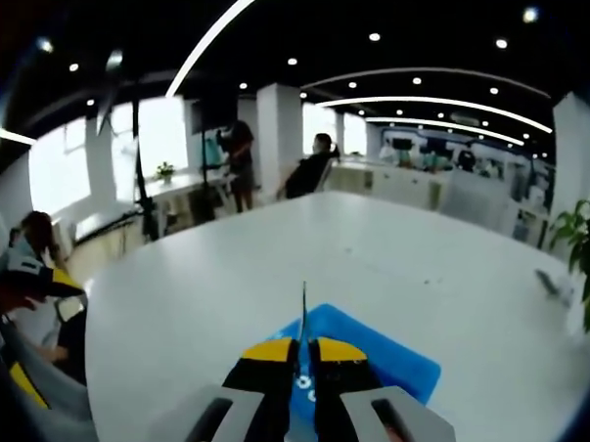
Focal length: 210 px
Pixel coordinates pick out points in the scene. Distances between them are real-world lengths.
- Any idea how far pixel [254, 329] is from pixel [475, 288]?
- Roughly 44.4 centimeters.
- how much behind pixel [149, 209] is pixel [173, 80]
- Roughly 182.1 centimeters.
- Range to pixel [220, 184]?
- Roughly 202.7 centimeters.
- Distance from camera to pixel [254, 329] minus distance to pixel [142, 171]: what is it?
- Roughly -40.6 centimeters.
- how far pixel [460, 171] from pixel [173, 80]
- Roughly 412.6 centimeters.
